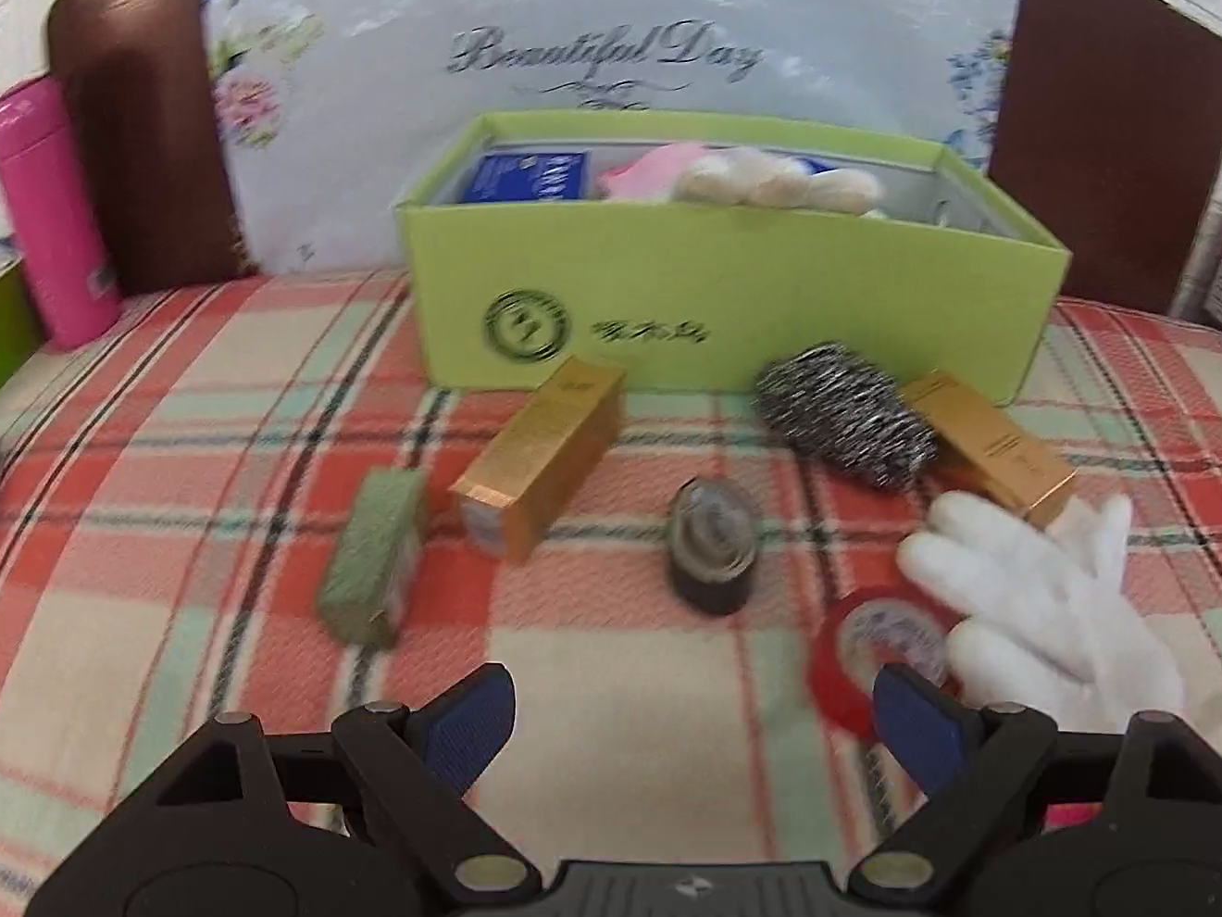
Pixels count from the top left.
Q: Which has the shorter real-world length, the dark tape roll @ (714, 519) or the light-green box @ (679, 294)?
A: The dark tape roll
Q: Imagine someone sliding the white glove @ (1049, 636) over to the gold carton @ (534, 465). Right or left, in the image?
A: Left
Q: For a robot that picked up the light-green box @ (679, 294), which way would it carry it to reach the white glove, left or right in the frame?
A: Right
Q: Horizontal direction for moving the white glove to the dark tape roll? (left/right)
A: Left
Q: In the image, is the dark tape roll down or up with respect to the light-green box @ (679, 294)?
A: Down
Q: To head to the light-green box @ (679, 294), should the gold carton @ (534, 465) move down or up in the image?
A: Up
